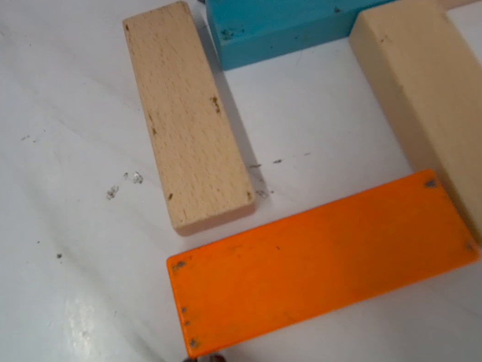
(1) Quick one: depth of the orange block @ <388, 237>? Tell me briefly.
Solution: Maybe 9.2 centimeters.
(2) What's the distance to the teal bar from the camera position? Tell me briefly.
Solution: It's roughly 12.2 centimeters from the lens.
(3) How long does the orange block @ <388, 237> measure from end to end? Tell me briefly.
Solution: About 8.8 centimeters.
